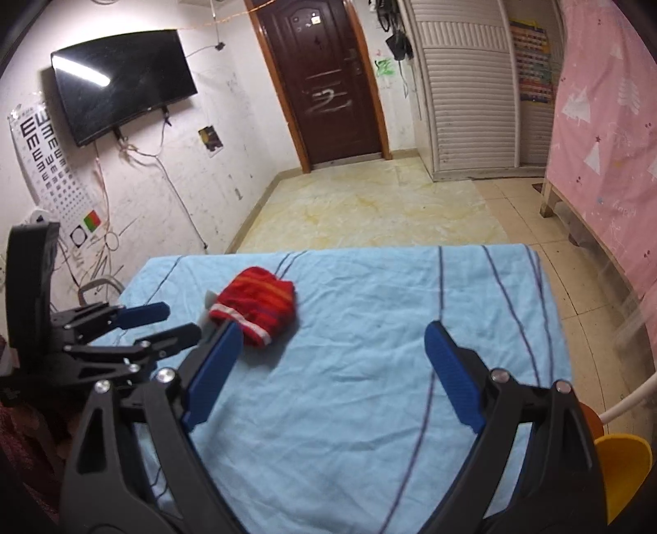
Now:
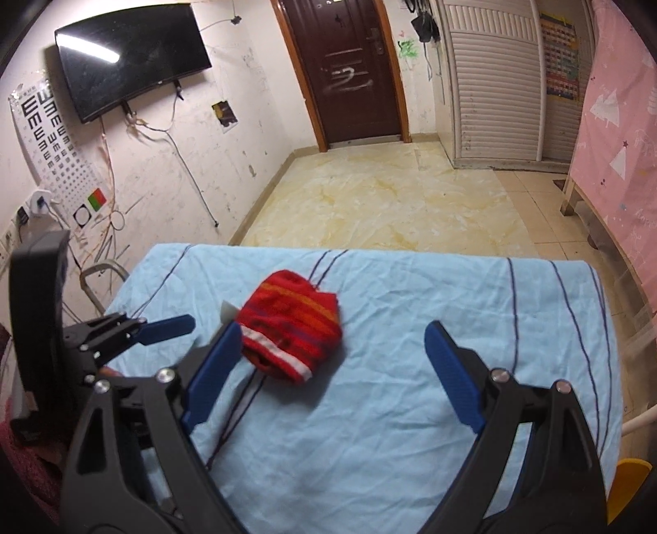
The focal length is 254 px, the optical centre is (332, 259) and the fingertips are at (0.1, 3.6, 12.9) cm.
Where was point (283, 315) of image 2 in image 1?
[251, 297]
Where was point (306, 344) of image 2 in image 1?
[267, 317]
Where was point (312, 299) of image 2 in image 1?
[273, 285]
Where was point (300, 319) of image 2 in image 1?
[264, 300]
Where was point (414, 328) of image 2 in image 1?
[353, 304]
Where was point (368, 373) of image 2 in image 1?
[315, 339]
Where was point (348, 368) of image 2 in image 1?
[301, 336]
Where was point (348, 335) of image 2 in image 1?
[301, 312]
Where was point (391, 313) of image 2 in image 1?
[336, 294]
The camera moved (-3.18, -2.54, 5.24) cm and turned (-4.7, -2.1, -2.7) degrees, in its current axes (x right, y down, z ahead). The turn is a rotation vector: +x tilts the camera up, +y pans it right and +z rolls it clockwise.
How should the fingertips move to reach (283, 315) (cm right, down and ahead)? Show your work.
In image 1: (251, 297)
Lens distortion: small
Corrected for the turn = (251, 297) rotated by (4.7, 2.1, 2.7) degrees = (261, 272)
Disparity in y = 272 - 315 = -43 px
Pixels from centre = 272 - 259 = 13 px
Depth = (focal length · move down - pixels from centre · move ahead) / disparity = (254 · (-2.54) - 13 · 5.24) / (-43) = (-645.16 - 68.12) / (-43) = -713.28 / (-43) = 16.6 cm
Right of the camera ≈ -3.3 cm
Down from the camera ≈ 3.8 cm
Offset = (right, down, depth) - fingertips = (-3.3, 3.8, 16.6) - (0.1, 3.6, 12.9) = (-3.4, 0.2, 3.7) cm
Between the fingers? no
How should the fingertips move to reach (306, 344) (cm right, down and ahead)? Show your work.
In image 1: (267, 317)
Lens distortion: small
Corrected for the turn = (267, 317) rotated by (4.7, 2.1, 2.7) degrees = (276, 292)
Disparity in y = 292 - 344 = -52 px
Pixels from centre = 292 - 259 = 33 px
Depth = (focal length · move down - pixels from centre · move ahead) / disparity = (254 · (-2.54) - 33 · 5.24) / (-52) = (-645.16 - 172.92) / (-52) = -818.08 / (-52) = 15.7 cm
Right of the camera ≈ -1.7 cm
Down from the camera ≈ 5.5 cm
Offset = (right, down, depth) - fingertips = (-1.7, 5.5, 15.7) - (0.1, 3.6, 12.9) = (-1.8, 1.9, 2.8) cm
Between the fingers? no
